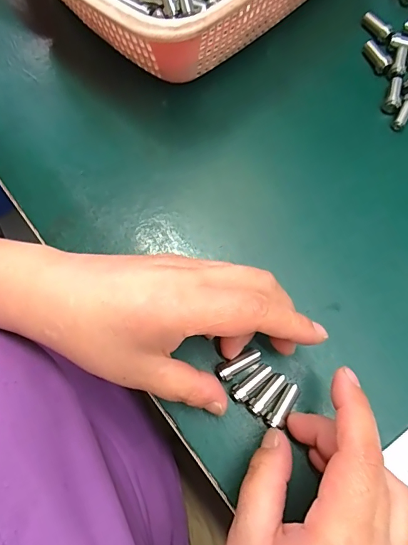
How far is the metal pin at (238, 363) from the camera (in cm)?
23.8
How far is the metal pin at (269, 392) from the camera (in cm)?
23.5
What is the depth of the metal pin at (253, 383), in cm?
23.5
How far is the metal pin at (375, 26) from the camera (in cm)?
31.1
